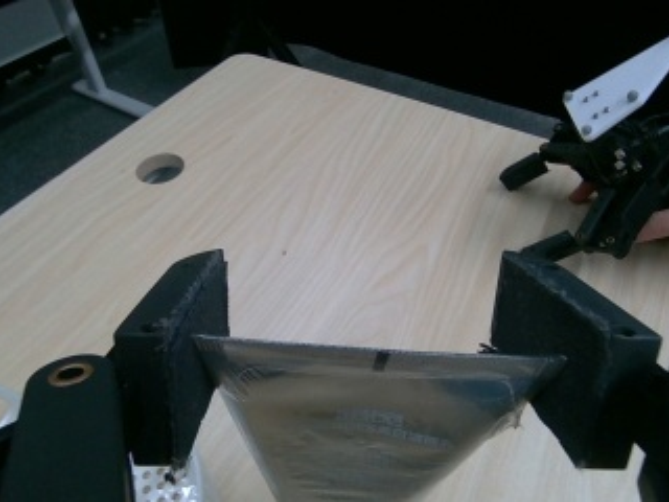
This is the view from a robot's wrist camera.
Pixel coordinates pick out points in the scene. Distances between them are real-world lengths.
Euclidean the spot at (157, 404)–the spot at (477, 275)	35.1 cm
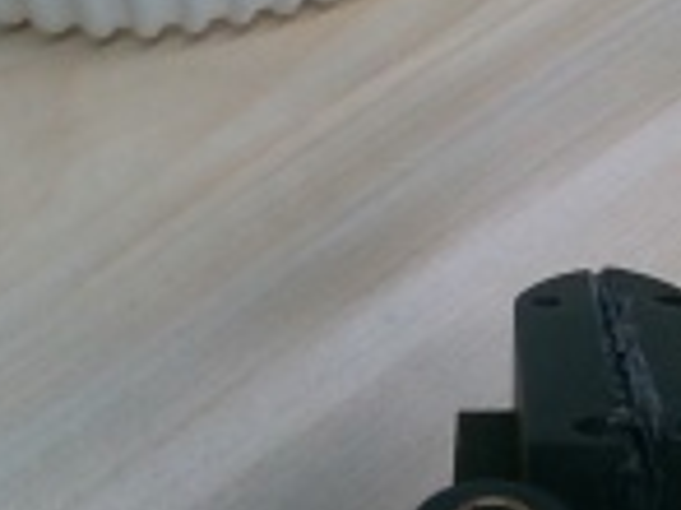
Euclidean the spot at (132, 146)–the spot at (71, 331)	3.3 cm
